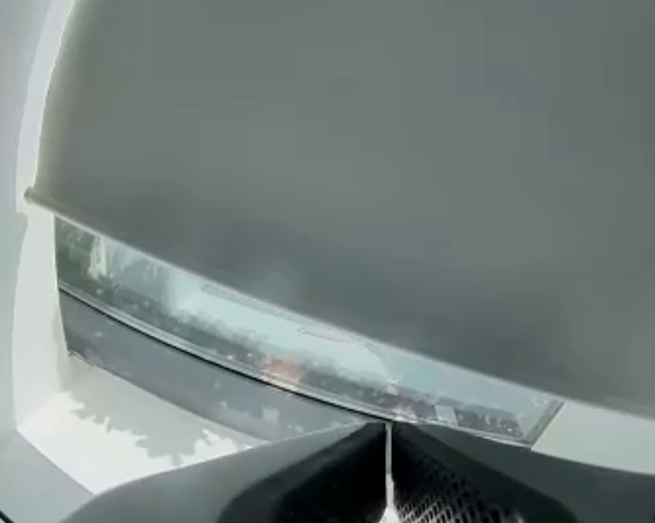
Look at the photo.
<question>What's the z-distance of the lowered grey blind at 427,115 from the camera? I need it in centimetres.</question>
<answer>19.5 cm</answer>
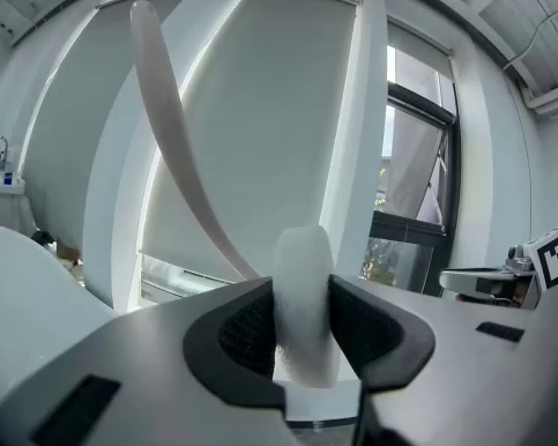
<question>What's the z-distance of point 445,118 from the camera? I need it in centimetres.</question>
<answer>73.5 cm</answer>
